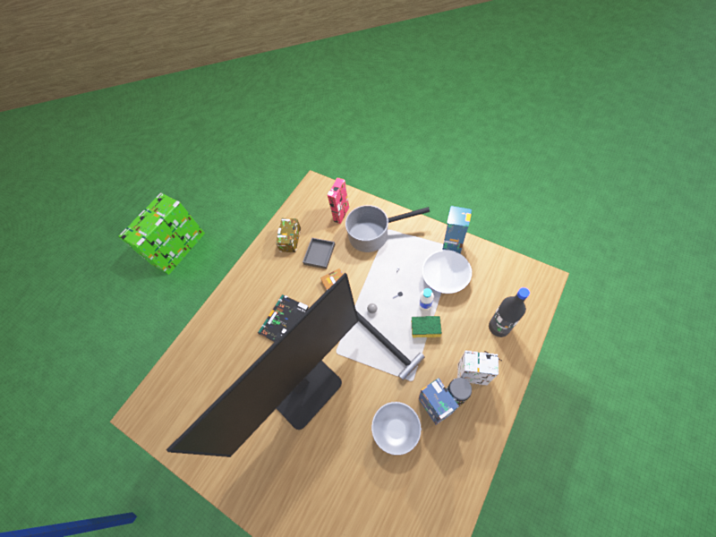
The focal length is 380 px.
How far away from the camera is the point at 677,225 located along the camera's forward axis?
2271 mm

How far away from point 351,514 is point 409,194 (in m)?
1.928

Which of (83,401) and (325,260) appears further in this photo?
(83,401)

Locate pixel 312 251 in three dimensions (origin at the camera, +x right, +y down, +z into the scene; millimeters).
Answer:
(-188, -69, 1571)

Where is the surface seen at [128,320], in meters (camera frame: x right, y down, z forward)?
(-1.400, 0.319, 2.301)

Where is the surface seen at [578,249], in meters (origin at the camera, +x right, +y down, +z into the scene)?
(1.318, -0.115, 2.255)

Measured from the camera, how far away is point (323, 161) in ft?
9.107

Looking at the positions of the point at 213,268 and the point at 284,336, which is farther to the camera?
the point at 213,268

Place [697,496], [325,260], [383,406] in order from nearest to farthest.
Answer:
[383,406]
[325,260]
[697,496]

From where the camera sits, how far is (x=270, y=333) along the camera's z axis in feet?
4.622

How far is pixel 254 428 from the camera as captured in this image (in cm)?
113.6

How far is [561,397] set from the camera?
74.00 inches

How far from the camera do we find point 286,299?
4.820ft

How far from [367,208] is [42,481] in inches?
84.26

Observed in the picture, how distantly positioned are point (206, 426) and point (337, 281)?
462mm

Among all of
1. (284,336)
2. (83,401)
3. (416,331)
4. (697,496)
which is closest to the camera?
(284,336)

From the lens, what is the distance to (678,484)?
167.1cm

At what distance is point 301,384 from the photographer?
125.6 centimetres

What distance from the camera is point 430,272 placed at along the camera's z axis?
1.465 meters

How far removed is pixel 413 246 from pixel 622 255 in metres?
1.485

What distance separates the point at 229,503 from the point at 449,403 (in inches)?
29.47

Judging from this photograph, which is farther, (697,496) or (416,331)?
(697,496)

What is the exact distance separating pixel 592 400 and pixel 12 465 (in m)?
2.974
